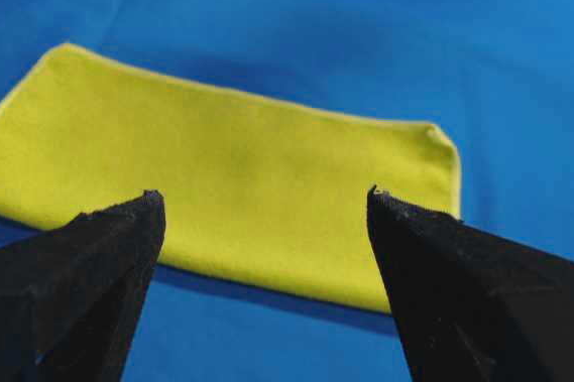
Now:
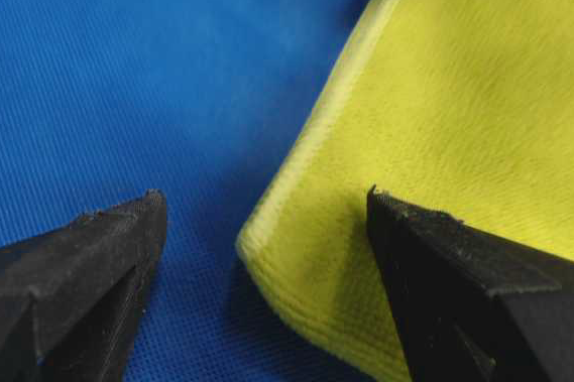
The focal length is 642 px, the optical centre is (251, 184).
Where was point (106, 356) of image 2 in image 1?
on the gripper
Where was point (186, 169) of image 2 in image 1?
out of view
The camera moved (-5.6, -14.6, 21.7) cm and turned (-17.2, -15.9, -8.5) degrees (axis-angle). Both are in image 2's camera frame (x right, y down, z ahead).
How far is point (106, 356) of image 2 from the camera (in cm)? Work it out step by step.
Match in image 1: it moves with the camera, so can't triangulate
Estimated depth ~ 12.4 cm
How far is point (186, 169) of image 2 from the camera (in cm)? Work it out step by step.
Match in image 1: out of view, so can't triangulate
Estimated depth ~ 17.5 cm
